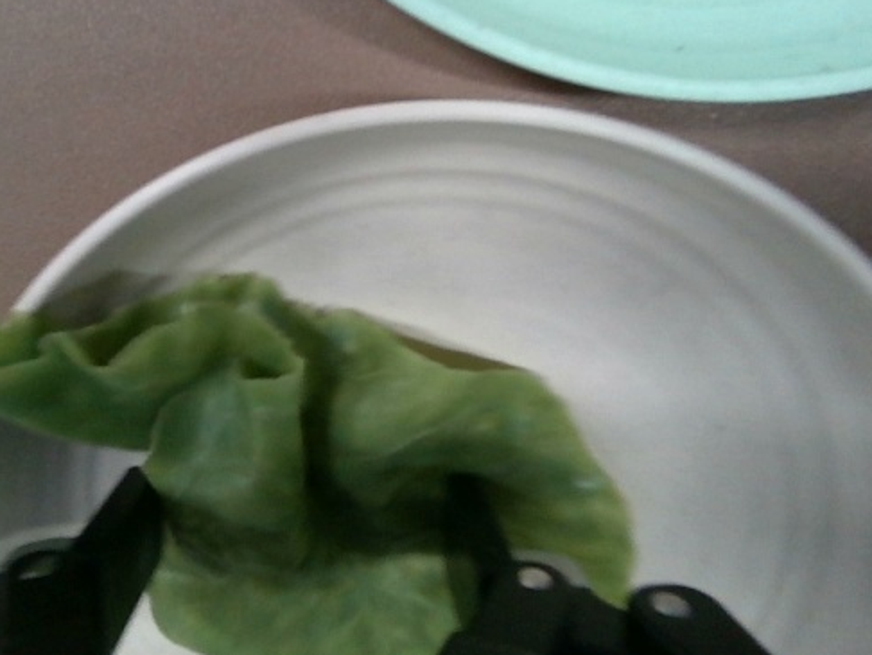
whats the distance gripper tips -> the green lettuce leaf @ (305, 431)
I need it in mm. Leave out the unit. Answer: 47
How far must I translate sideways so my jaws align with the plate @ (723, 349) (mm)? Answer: 83 to the right
